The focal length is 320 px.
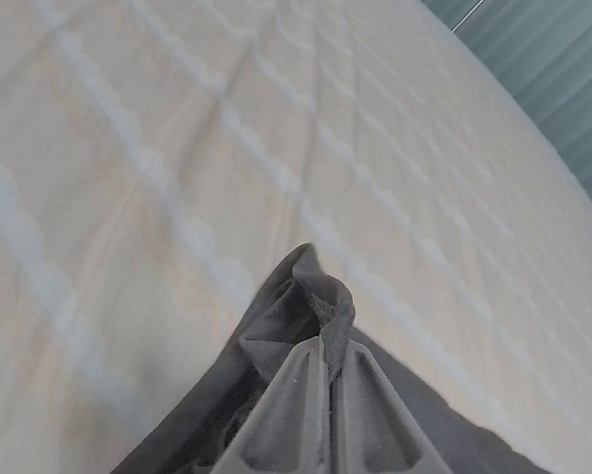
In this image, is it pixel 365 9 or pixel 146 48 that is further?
pixel 365 9

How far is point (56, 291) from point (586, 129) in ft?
5.86

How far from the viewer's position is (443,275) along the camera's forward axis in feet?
0.86

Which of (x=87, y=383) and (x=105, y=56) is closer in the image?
(x=87, y=383)

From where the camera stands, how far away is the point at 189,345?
0.15m

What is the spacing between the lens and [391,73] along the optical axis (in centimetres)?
40.7

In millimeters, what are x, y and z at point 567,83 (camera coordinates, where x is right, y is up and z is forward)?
(1199, 637, 1014)

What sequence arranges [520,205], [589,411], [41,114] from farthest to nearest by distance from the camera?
[520,205] > [589,411] > [41,114]

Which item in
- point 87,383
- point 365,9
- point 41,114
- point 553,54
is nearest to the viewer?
point 87,383

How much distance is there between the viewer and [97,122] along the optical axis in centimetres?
16.3

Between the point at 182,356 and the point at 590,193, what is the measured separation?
6.216ft

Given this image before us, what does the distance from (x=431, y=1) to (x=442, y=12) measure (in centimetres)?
7.3

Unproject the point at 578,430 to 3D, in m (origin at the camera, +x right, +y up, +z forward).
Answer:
(0.315, -0.242, 0.267)

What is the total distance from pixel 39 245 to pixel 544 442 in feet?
1.35

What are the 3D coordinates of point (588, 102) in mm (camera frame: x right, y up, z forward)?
(1304, 553, 1001)

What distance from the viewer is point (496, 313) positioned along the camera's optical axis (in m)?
0.28

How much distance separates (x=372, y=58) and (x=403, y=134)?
0.15 m

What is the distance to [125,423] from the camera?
11.8 cm

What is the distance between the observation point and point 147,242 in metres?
0.15

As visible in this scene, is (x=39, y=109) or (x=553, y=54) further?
(x=553, y=54)

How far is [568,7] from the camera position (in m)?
0.83

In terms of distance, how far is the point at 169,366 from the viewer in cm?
13.8

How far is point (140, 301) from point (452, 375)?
0.21 m
